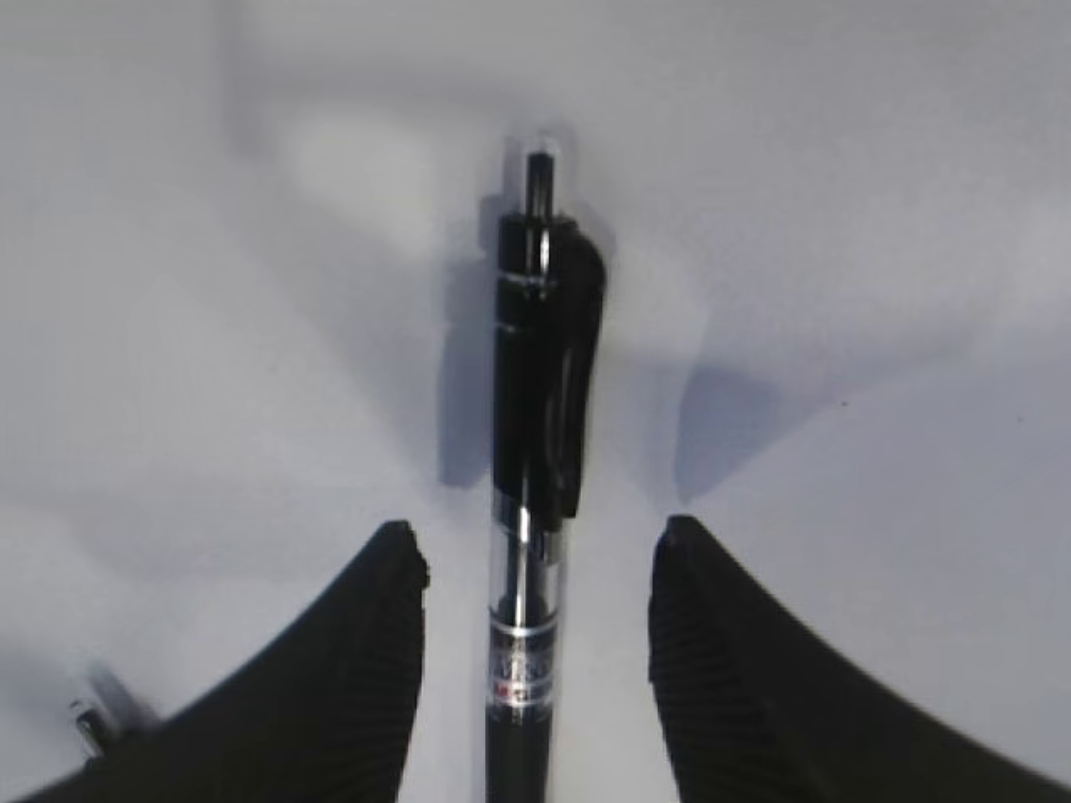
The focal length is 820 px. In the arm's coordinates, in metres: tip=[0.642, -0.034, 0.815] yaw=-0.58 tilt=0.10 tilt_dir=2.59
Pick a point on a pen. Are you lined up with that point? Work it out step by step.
Pen: pixel (539, 385)
Where the gripper would land: (534, 511)
Gap right in the image ≈ 0.001 m
Gap up in the image ≈ 0.021 m
Image right, in the arm's axes = (cos(yaw), sin(yaw)) = (cos(-0.58), sin(-0.58)) = (0.836, -0.548)
Image up, in the arm's axes = (-sin(yaw), cos(yaw)) = (0.548, 0.836)
Move = gap right * image right + gap up * image up = 0.001 * (0.836, -0.548) + 0.021 * (0.548, 0.836) = (0.012, 0.017) m
Goal = tip + move = (0.642, -0.034) + (0.012, 0.017) = (0.654, -0.017) m
Length of the move = sqrt(0.012^2 + 0.017^2) = 0.021 m
Lined up (within 0.02 m)? 0.021 >= 0.02, so no
